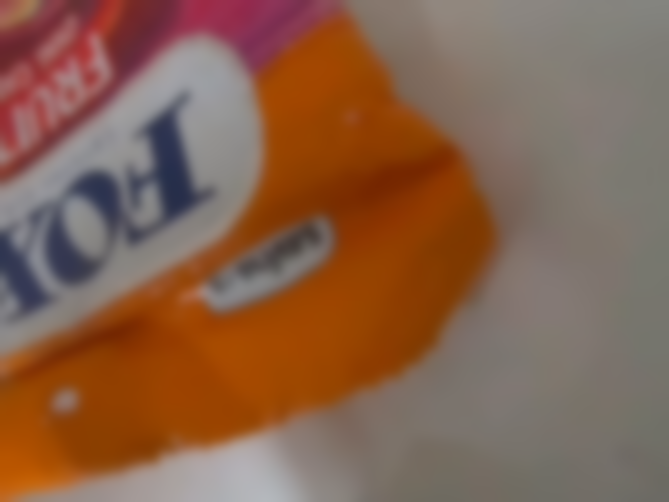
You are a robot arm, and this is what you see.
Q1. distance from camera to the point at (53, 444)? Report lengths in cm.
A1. 11.1 centimetres

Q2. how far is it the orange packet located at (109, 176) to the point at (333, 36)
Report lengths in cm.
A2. 4.3 centimetres

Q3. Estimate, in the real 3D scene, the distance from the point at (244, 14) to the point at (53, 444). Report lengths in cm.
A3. 7.2 centimetres

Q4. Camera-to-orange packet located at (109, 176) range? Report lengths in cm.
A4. 11.5 centimetres

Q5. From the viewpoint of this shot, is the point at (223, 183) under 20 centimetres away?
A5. yes

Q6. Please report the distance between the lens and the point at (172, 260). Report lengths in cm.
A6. 10.9 centimetres

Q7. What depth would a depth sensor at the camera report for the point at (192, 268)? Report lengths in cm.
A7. 10.8 centimetres

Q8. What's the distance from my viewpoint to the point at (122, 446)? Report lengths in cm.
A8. 10.9 centimetres

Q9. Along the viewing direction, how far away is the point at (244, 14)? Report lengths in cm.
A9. 10.7 centimetres

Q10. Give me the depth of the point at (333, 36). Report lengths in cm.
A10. 10.3 centimetres

